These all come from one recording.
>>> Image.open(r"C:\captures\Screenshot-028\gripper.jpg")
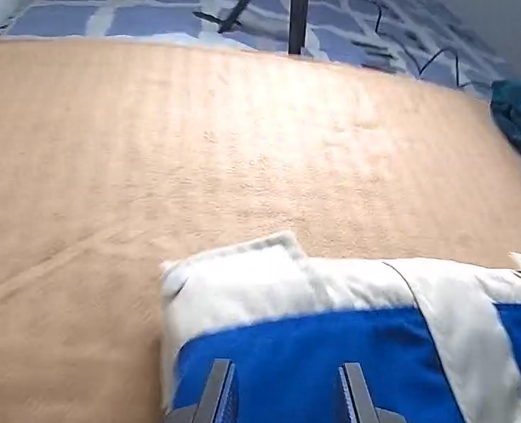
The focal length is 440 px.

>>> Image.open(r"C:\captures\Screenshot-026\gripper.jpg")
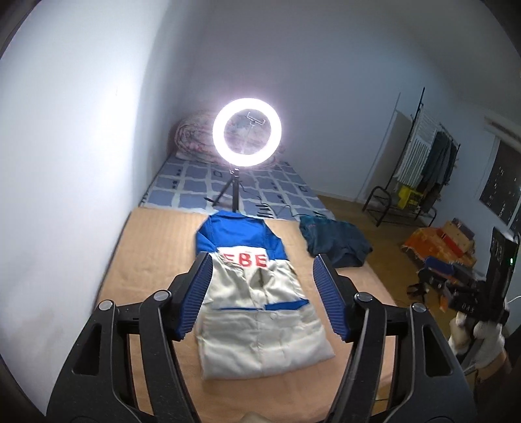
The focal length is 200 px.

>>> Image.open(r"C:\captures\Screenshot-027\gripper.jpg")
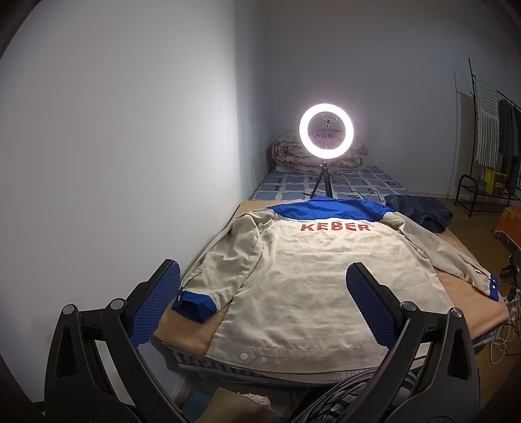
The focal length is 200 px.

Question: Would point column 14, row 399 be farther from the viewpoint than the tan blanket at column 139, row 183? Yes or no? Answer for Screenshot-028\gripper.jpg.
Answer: no

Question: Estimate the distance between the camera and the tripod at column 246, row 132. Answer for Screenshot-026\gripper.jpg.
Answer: The tripod at column 246, row 132 sits 28.1 in from the camera.

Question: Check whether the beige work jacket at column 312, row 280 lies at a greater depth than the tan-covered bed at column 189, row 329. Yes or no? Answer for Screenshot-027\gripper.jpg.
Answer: yes

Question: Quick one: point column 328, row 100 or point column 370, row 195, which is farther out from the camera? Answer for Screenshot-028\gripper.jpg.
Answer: Of point column 370, row 195 and point column 328, row 100, the camera is farther from point column 328, row 100.

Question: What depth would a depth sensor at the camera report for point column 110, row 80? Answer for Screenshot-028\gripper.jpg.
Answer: Looking through the camera, point column 110, row 80 is about 15.8 in away.

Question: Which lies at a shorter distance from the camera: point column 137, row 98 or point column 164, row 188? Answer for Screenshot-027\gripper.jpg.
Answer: Of point column 137, row 98 and point column 164, row 188, the camera is closer to point column 137, row 98.

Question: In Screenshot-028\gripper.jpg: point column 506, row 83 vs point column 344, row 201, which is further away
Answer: Out of point column 506, row 83 and point column 344, row 201, the one further from the camera is point column 506, row 83.

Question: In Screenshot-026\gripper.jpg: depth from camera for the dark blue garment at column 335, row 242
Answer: The distance between the lens and the dark blue garment at column 335, row 242 is 30.1 in.

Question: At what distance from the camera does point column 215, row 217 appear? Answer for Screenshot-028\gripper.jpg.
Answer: The distance from the camera to point column 215, row 217 is 12.2 in.

